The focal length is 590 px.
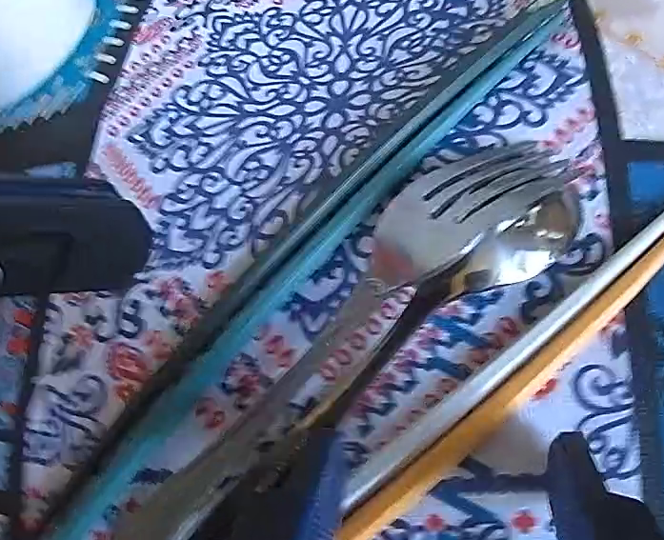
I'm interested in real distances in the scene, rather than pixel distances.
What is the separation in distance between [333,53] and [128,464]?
0.140 meters

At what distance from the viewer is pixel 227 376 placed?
0.479 feet

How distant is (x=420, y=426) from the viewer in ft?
0.419

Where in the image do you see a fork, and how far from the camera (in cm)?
[457,210], 12.9 cm

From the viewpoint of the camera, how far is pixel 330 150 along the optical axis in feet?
0.545

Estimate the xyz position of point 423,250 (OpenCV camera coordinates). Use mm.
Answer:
(20, -4, 127)

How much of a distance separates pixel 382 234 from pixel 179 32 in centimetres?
13.8

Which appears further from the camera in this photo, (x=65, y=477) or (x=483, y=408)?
(x=65, y=477)

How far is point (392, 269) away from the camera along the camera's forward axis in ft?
0.427

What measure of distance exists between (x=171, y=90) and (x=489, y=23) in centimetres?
11.2

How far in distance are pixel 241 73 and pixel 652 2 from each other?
0.144 metres

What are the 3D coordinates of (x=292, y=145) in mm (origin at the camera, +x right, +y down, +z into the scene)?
(-12, -37, 174)

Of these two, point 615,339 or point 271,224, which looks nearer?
point 615,339

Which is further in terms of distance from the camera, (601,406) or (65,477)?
(65,477)

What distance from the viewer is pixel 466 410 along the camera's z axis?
0.126 m

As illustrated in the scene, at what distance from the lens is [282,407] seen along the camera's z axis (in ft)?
0.455

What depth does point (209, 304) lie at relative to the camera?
0.157 metres

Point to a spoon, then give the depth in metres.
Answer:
(532, 231), 0.128 metres

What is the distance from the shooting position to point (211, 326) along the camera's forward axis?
0.499 ft
